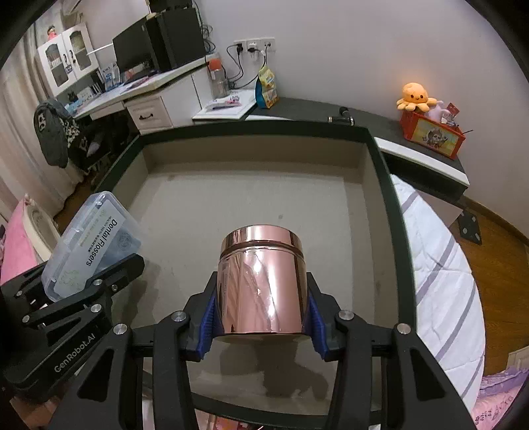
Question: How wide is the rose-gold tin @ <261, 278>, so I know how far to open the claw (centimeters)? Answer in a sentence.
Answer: The real width of the rose-gold tin @ <261, 278> is roughly 4.3 centimeters.

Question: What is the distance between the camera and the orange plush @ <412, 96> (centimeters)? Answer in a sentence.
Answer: Measured from the camera, the orange plush @ <412, 96> is 58.4 centimeters away.

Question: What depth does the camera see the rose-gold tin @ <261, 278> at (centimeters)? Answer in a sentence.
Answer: From the lens, the rose-gold tin @ <261, 278> is about 8.7 centimeters away.

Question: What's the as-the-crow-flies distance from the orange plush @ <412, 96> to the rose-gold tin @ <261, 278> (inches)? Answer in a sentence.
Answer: The vector from the orange plush @ <412, 96> to the rose-gold tin @ <261, 278> has a length of 41.2 inches.

